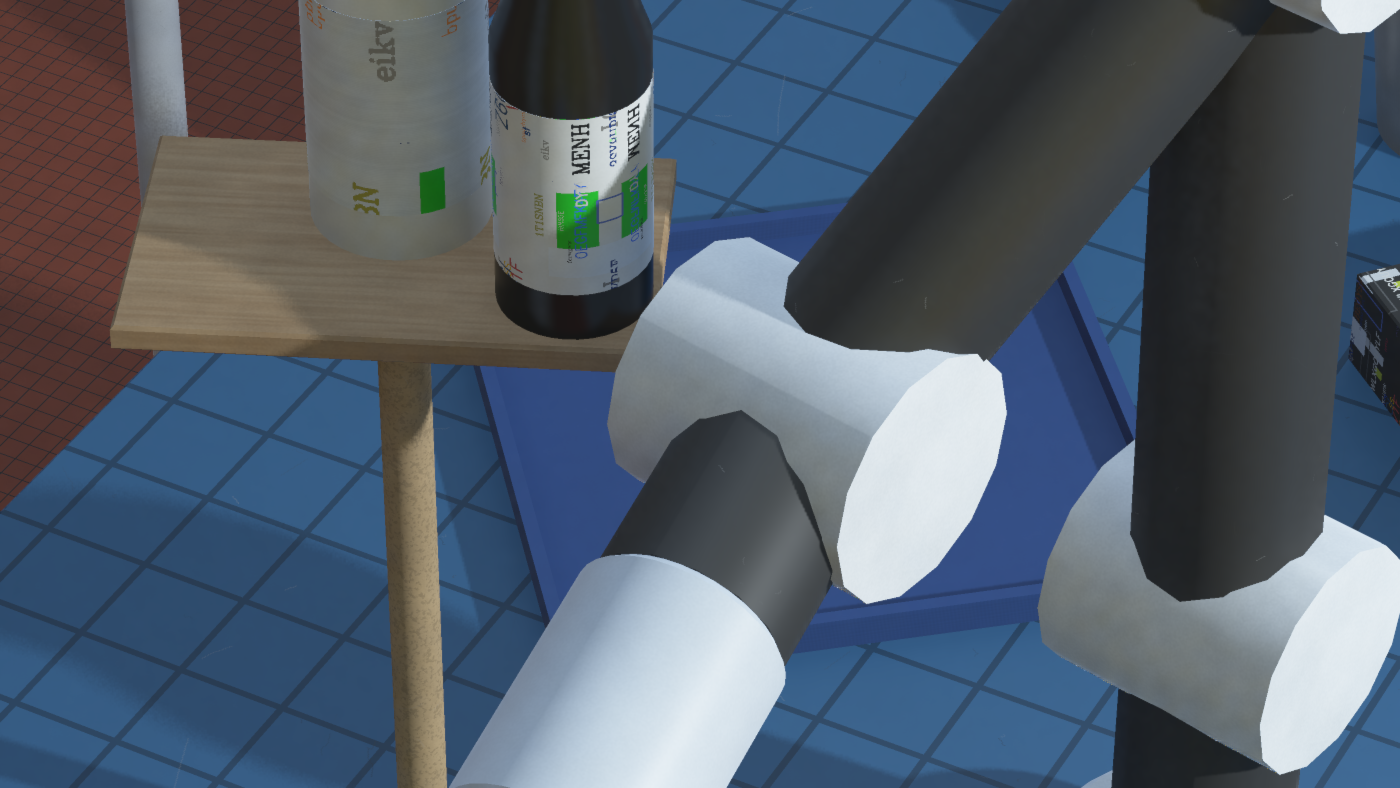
(1) How far does pixel [651, 189] lie from the point of view of this shot?
Solution: About 1.37 m from the camera.
(2) Distance of pixel [955, 530] from the lens?
Solution: Somewhere near 1.36 m.
(3) Estimate depth: pixel [521, 493].
Solution: Looks like 1.69 m.
(4) Is it more than 1 m from the camera to pixel [511, 383]? Yes or no?
Solution: yes
(5) How far from the camera would you say pixel [683, 716] is?
Solution: That's 1.27 m.
(6) Ranking pixel [847, 552] and pixel [571, 411] by distance from the camera, which comes out farther?
Solution: Pixel [571, 411] is more distant.
(7) How far is pixel [847, 552] from pixel [955, 530]?
Solution: They're about 0.05 m apart.
(8) Find the real distance, not the image one, between pixel [511, 383] and pixel [521, 493].
Solution: Approximately 0.07 m.
